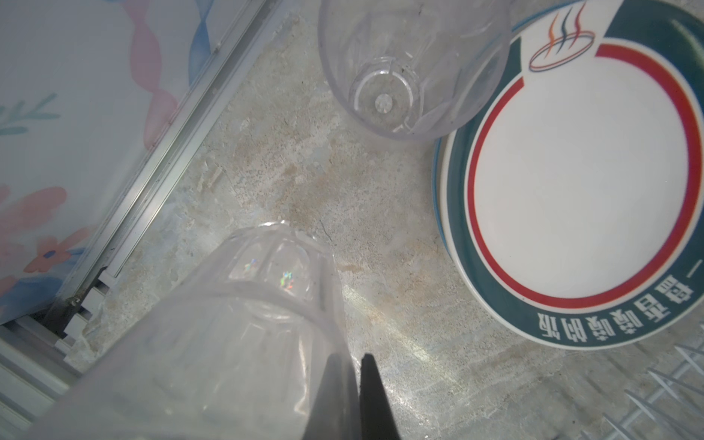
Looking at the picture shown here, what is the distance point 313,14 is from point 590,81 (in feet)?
0.635

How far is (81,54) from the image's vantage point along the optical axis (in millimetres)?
144

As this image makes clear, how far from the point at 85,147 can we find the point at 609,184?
372mm

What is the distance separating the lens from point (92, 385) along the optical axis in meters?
0.206

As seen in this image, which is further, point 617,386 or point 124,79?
point 617,386

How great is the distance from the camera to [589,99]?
16.9cm

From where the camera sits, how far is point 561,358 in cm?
22.3

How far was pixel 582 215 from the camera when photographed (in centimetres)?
18.0

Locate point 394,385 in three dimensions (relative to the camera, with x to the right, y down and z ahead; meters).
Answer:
(0.038, 0.138, 0.221)

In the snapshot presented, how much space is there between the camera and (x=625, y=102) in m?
0.169

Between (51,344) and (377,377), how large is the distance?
313mm

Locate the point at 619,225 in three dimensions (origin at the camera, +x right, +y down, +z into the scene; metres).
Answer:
(0.188, 0.004, 0.180)

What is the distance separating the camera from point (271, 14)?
0.195 meters

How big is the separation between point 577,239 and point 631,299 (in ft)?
0.168

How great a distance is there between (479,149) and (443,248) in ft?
0.261

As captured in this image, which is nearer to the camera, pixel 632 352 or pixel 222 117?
pixel 222 117

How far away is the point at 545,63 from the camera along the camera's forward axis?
0.160 metres

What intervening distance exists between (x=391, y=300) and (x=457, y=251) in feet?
0.261

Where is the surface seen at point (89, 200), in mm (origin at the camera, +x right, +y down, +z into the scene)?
(-216, -15, 203)

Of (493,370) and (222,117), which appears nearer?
(222,117)

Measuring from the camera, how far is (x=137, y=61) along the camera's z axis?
0.573 ft
